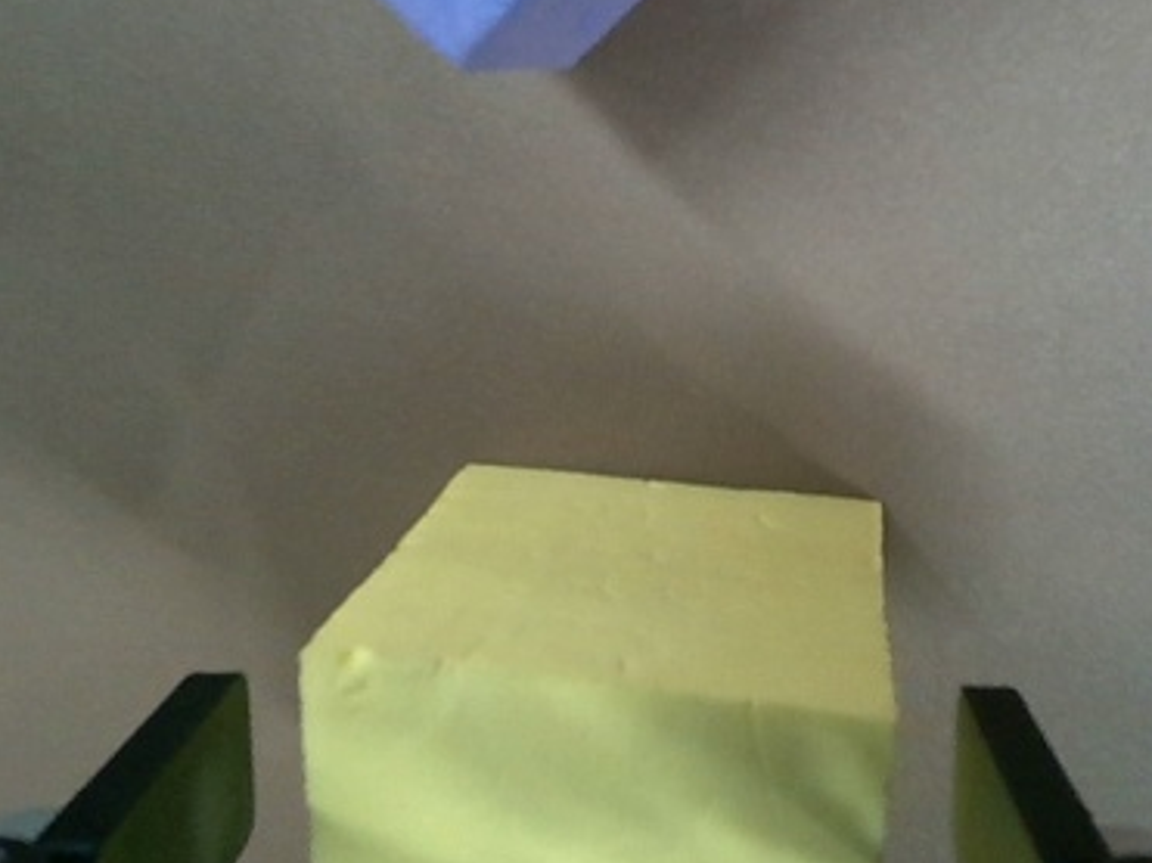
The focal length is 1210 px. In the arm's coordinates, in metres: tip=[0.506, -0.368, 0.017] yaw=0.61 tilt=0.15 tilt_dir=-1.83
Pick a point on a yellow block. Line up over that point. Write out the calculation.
Yellow block: at (600, 765)
Where the gripper would land: (605, 748)
Offset right in the picture: about 0.007 m
Offset up in the picture: about 0.019 m
Picture right, in the arm's axes = (cos(yaw), sin(yaw)) = (cos(0.61), sin(0.61)) = (0.820, 0.573)
Picture up, in the arm's axes = (-sin(yaw), cos(yaw)) = (-0.573, 0.820)
Move = offset right * picture right + offset up * picture up = 0.007 * (0.820, 0.573) + 0.019 * (-0.573, 0.820) = (-0.005, 0.020) m
Target = tip + move = (0.506, -0.368) + (-0.005, 0.020) = (0.501, -0.348) m
Length of the move = sqrt((-0.005)^2 + 0.020^2) = 0.021 m
Lined up to begin with (within 0.02 m)? 0.021 >= 0.02, so no
